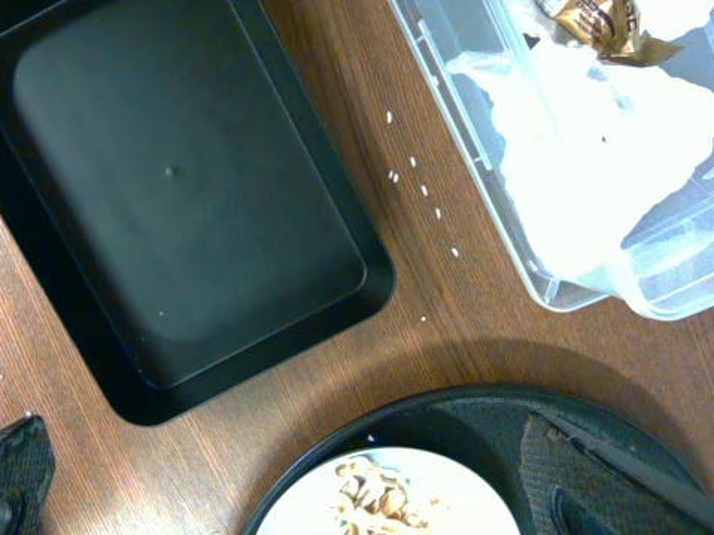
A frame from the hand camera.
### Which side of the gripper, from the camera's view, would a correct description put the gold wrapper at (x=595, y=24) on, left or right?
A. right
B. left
A.

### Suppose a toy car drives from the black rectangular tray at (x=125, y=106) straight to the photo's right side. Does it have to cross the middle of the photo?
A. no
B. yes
B.

